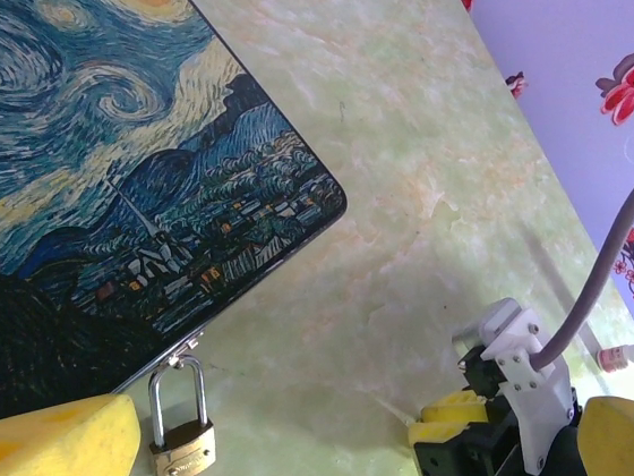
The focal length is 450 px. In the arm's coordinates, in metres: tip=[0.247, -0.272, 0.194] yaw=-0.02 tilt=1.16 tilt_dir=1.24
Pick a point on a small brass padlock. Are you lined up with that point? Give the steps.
Small brass padlock: at (180, 447)
Going straight down, the gripper lands at: (167, 456)
Error right in the image: about 0.005 m
Error up in the image: about 0.004 m
Image right, in the arm's axes = (cos(yaw), sin(yaw)) = (cos(-0.02), sin(-0.02)) = (1.000, -0.020)
Image up, in the arm's axes = (-sin(yaw), cos(yaw)) = (0.020, 1.000)
Move = error right * image right + error up * image up = 0.005 * (1.000, -0.020) + 0.004 * (0.020, 1.000) = (0.005, 0.004) m
Target = tip + move = (0.247, -0.272) + (0.005, 0.004) = (0.252, -0.268) m
Length of the move = sqrt(0.005^2 + 0.004^2) = 0.006 m
Lined up (within 0.02 m)? 0.006 < 0.02, so yes
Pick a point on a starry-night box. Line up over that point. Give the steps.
Starry-night box: at (116, 184)
Going straight down, the gripper lands at: (167, 456)
Error right in the image: about -0.058 m
Error up in the image: about 0.091 m
Image right, in the arm's axes = (cos(yaw), sin(yaw)) = (cos(-0.02), sin(-0.02)) = (1.000, -0.020)
Image up, in the arm's axes = (-sin(yaw), cos(yaw)) = (0.020, 1.000)
Move = error right * image right + error up * image up = -0.058 * (1.000, -0.020) + 0.091 * (0.020, 1.000) = (-0.056, 0.092) m
Target = tip + move = (0.247, -0.272) + (-0.056, 0.092) = (0.191, -0.180) m
Length of the move = sqrt((-0.056)^2 + 0.092^2) = 0.108 m
Already lined up (within 0.02 m)? 0.108 >= 0.02, so no
